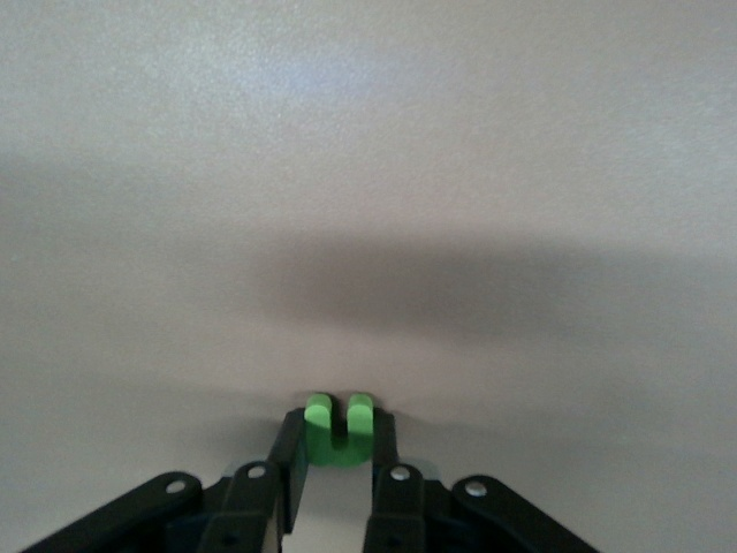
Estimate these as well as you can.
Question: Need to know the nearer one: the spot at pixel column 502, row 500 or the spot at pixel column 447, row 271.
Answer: spot at pixel column 502, row 500

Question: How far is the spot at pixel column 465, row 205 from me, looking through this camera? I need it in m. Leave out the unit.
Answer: 0.144

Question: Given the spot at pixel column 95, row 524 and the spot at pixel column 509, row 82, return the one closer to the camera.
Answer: spot at pixel column 95, row 524

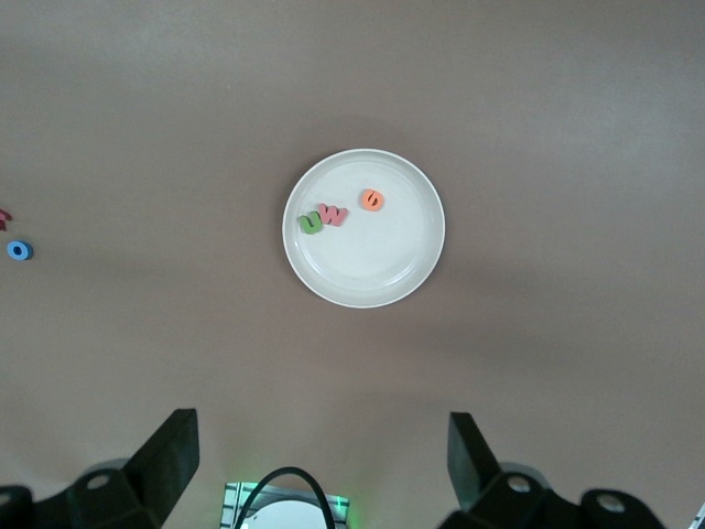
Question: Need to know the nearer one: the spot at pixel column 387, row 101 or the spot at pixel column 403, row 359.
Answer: spot at pixel column 387, row 101

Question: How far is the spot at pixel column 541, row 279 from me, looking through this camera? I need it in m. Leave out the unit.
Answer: 0.569

